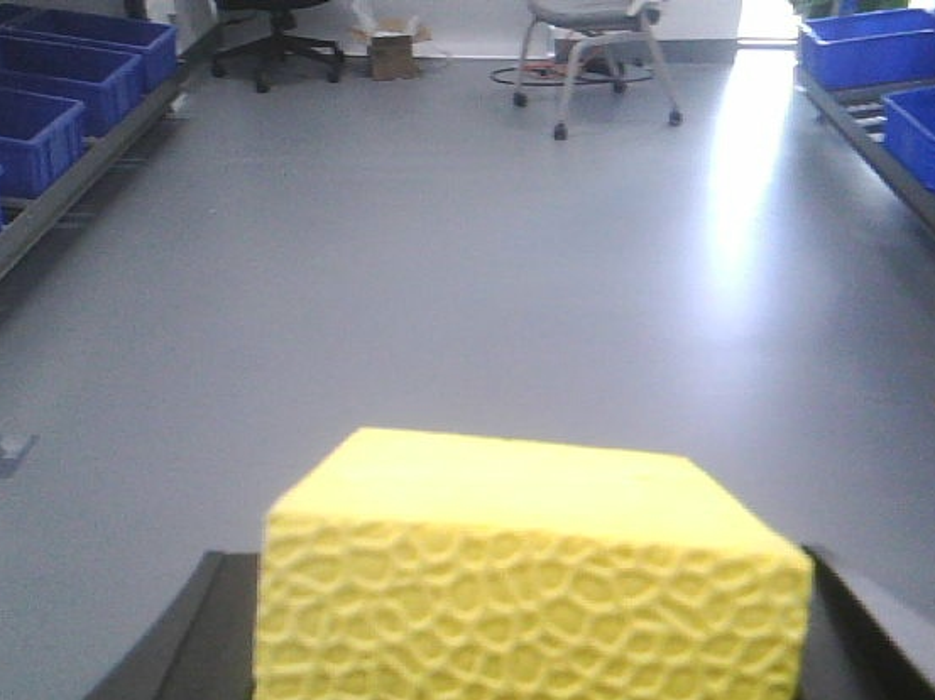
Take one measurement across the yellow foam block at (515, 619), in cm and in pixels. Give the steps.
Actual size ≈ 5.4 cm
Edge pixels: (256, 619), (807, 619)
Apparent size = 807 − 256 = 551 px
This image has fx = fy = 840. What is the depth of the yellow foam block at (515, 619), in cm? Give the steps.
Depth = focal length × actual size ÷ apparent size = 840 × 5.4 ÷ 551 = 8.2 cm
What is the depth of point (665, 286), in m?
2.333
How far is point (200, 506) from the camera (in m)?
1.609
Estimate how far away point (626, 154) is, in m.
3.190
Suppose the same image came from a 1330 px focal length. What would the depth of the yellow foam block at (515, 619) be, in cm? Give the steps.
Depth = focal length × actual size ÷ apparent size = 1330 × 5.4 ÷ 551 = 13.0 cm
